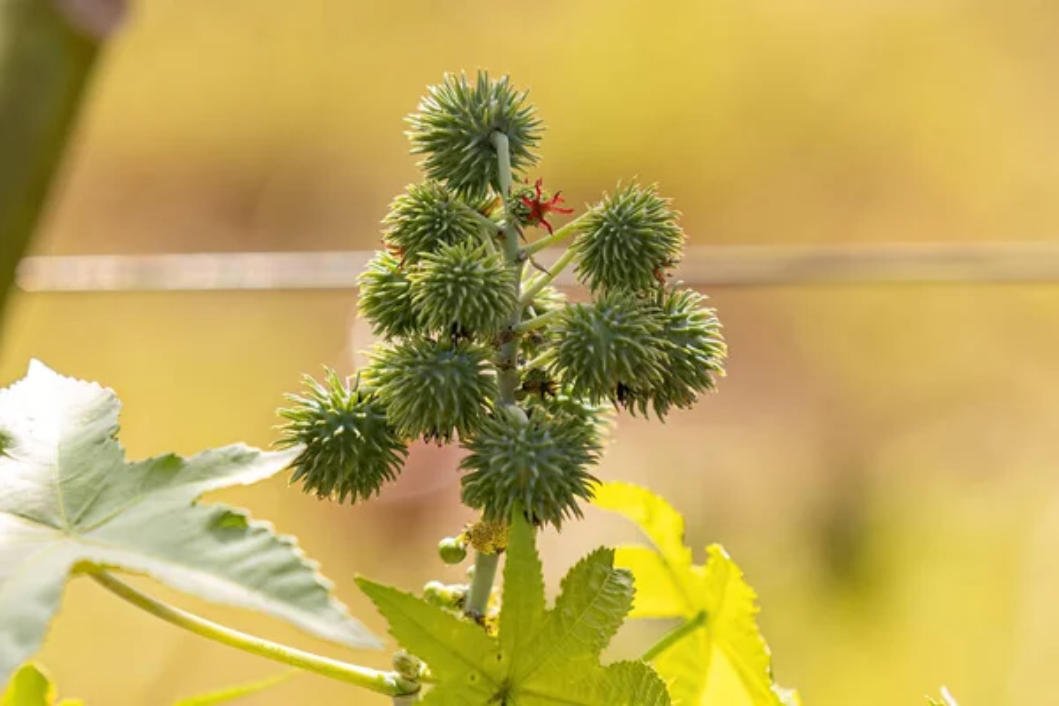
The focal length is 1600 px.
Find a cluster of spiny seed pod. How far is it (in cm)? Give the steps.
Position in the image: (503, 323)
Opposite edges: (355, 500), (620, 186)
Span in pixels = √((620 − 355)² + (500 − 186)²) = 411 px
Physical span ≈ 7.8 cm
Distance = focal length × physical span / span in pixels = 1600 × 7.8 / 411 = 30.4 cm
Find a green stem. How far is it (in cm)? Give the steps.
Position in the image: (260, 645)
Opposite edges: (90, 574), (415, 690)
Span in pixels = √((415 − 90)² + (690 − 574)²) = 345 px
Physical span ≈ 6.5 cm
Distance = focal length × physical span / span in pixels = 1600 × 6.5 / 345 = 30.1 cm
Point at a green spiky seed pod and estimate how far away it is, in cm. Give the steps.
Position in the image: (530, 468)
Opposite edges: (463, 477), (597, 459)
Span in pixels = √((597 − 463)² + (477 − 459)²) = 135 px
Physical span ≈ 2.4 cm
Distance = focal length × physical span / span in pixels = 1600 × 2.4 / 135 = 28.4 cm
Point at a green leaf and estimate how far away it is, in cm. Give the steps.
Position in the image: (435, 632)
Opposite edges: (357, 583), (498, 673)
Span in pixels = √((498 − 357)² + (673 − 583)²) = 167 px
Physical span ≈ 3.0 cm
Distance = focal length × physical span / span in pixels = 1600 × 3.0 / 167 = 28.7 cm
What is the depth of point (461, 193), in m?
0.317
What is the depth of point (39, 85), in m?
0.194
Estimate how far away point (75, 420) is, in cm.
31.3
